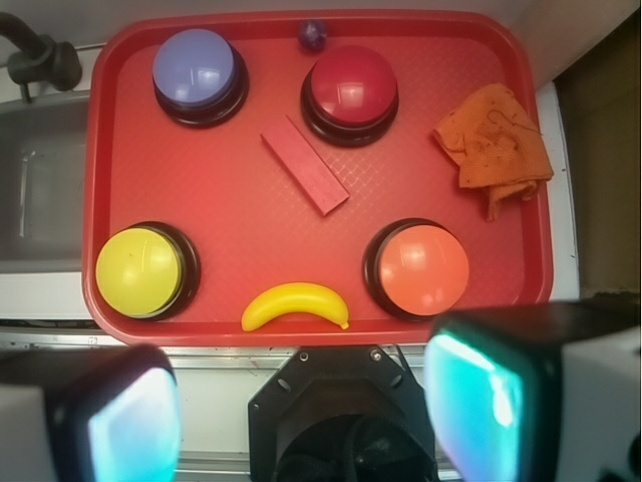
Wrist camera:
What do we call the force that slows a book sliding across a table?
Friction
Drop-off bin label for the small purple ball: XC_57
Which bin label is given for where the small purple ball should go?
The small purple ball should go to the bin labelled XC_57.
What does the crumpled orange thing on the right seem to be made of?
Fabric
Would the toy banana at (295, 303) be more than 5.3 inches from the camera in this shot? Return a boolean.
True
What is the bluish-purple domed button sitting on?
A red tray
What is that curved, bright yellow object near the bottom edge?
It looks like a banana, probably a toy one.
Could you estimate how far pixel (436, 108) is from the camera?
12.7 inches.
